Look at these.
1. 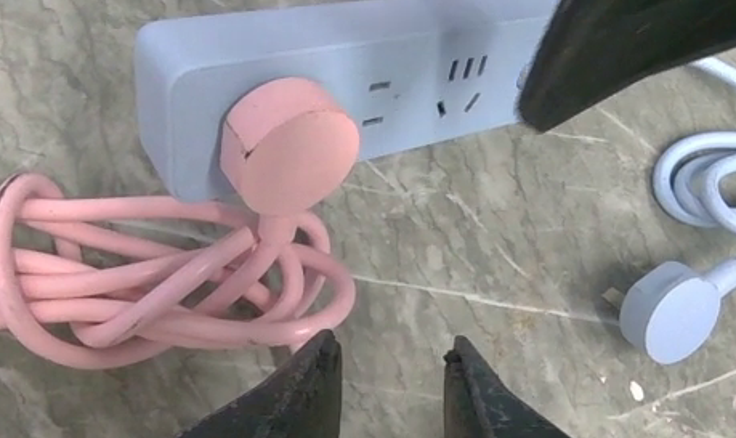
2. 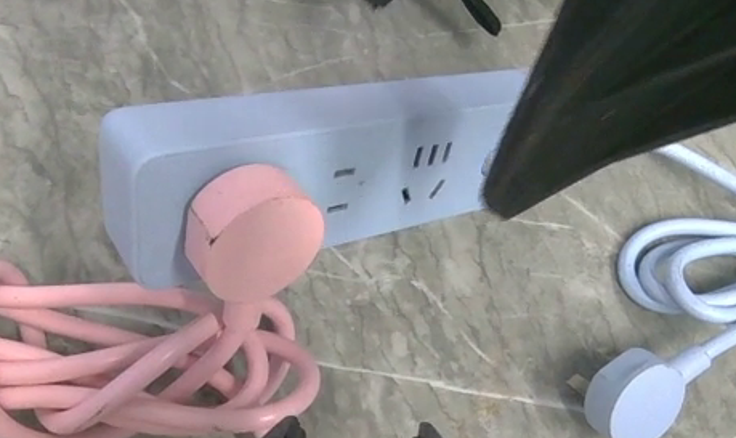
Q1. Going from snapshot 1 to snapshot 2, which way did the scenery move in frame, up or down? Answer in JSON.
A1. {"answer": "down"}

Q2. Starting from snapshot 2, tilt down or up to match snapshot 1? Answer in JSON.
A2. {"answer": "down"}

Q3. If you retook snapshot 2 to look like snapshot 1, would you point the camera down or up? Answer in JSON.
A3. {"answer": "down"}

